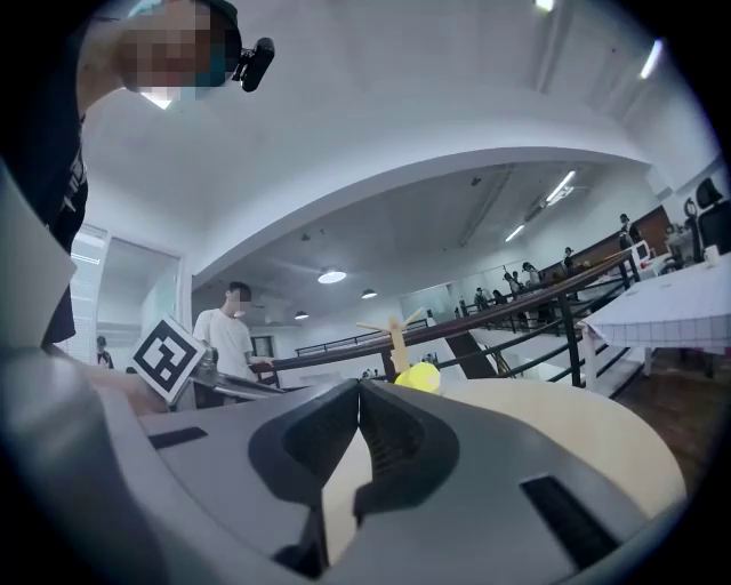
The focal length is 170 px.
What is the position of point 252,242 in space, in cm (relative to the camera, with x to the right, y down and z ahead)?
(-104.0, -48.5, 143.2)

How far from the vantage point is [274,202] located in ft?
4.33

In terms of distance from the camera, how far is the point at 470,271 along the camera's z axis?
4.84 m

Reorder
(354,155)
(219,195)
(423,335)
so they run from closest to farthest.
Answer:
(423,335)
(354,155)
(219,195)

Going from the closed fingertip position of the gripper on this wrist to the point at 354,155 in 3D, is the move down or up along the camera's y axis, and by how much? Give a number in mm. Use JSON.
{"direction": "up", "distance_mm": 1176}

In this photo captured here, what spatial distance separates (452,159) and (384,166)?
54.5 cm

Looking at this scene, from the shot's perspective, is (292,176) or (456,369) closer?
(292,176)

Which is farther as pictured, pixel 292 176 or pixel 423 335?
pixel 292 176

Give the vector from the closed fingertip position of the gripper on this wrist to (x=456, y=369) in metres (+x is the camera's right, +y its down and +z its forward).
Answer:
(1.821, 1.422, 2.863)

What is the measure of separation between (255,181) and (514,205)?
5.70m

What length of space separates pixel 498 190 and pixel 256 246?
15.438 ft

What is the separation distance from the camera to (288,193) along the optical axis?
129.1cm

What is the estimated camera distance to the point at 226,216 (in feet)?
4.86

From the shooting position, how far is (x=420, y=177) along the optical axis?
3.904ft

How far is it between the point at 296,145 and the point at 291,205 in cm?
72.7

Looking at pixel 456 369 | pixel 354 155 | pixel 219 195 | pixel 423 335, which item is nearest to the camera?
pixel 423 335

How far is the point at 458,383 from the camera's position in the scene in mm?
611

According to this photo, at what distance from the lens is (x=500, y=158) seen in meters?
1.01

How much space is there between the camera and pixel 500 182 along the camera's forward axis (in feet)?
8.97

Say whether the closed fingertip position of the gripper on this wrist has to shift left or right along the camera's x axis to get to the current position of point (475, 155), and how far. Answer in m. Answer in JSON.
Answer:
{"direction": "right", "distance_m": 0.901}

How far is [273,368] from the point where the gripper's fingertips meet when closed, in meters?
1.40

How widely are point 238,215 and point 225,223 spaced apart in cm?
21.3

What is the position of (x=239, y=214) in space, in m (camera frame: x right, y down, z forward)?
(-1.251, -0.807, 1.429)

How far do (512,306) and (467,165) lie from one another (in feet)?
3.84

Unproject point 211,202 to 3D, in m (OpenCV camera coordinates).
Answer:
(-1.873, -1.132, 1.572)

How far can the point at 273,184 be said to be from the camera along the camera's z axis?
4.414 ft

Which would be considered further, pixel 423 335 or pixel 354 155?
pixel 354 155
